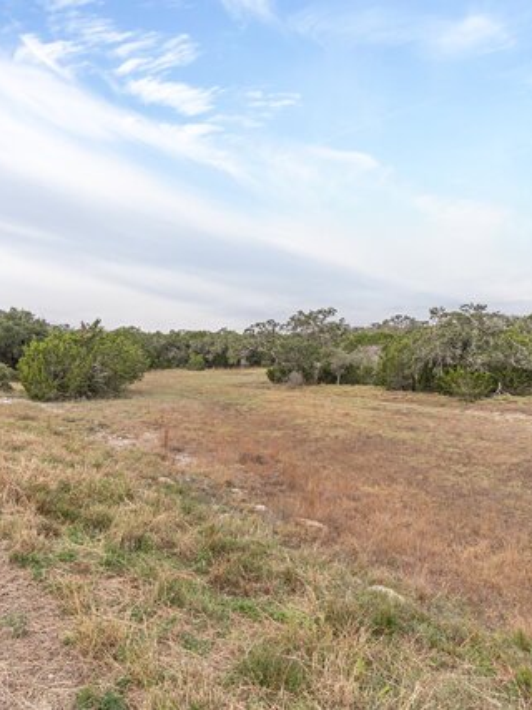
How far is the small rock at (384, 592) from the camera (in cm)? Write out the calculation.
Edges: (369, 586), (406, 600)
Actual size: about 34.0 cm
Size in the image = sqrt((406 - 369)^2 + (600 - 586)^2) = 40 px
Focal length: about 490 px
Distance from the camera = focal length * actual size / size in the image = 490 * 34.0 / 40 = 416.5 cm
